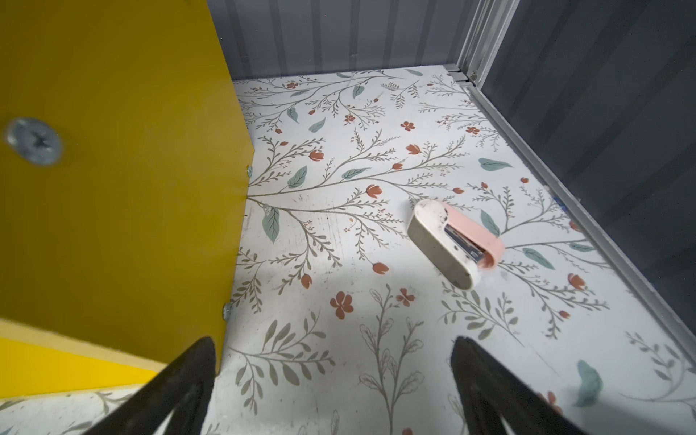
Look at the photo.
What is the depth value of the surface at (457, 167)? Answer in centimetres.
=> The surface at (457, 167) sits about 26.4 centimetres away.
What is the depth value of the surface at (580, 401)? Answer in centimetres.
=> The surface at (580, 401) sits about 14.5 centimetres away.
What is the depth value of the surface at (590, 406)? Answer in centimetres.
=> The surface at (590, 406) sits about 14.4 centimetres away.
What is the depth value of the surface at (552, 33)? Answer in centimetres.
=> The surface at (552, 33) sits about 29.8 centimetres away.
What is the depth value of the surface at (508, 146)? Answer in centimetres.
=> The surface at (508, 146) sits about 29.0 centimetres away.
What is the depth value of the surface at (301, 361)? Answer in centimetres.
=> The surface at (301, 361) sits about 15.6 centimetres away.
